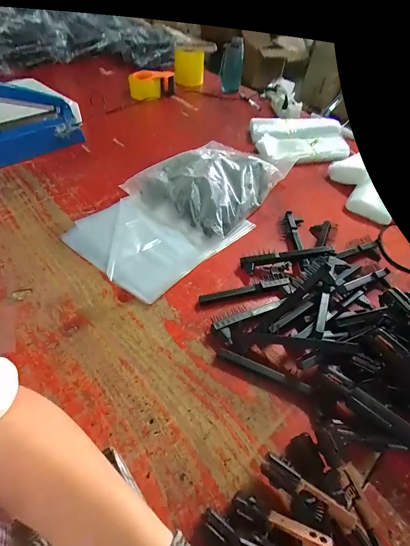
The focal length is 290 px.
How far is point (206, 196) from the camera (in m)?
0.693
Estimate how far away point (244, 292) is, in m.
0.531
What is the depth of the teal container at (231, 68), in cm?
122.1
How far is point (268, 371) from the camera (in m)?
0.437
